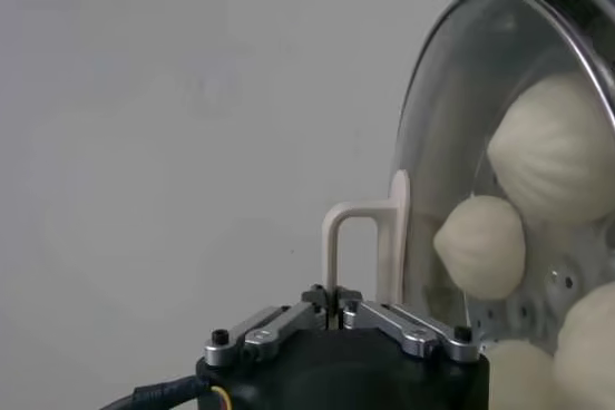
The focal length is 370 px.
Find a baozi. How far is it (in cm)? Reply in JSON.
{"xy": [481, 246], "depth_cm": 25.8}
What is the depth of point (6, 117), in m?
0.487
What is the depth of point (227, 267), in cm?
53.3
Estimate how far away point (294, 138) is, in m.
0.502
